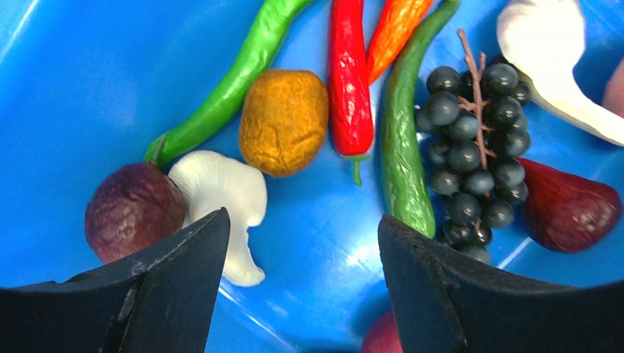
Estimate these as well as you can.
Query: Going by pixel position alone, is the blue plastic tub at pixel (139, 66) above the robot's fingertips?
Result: Yes.
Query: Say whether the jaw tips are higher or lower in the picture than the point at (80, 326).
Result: The jaw tips are higher in the picture.
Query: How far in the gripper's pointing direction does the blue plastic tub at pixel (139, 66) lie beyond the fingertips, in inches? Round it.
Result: 4 in from the fingertips.
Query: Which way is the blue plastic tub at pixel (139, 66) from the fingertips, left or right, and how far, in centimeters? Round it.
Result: 11 cm to the left, roughly.
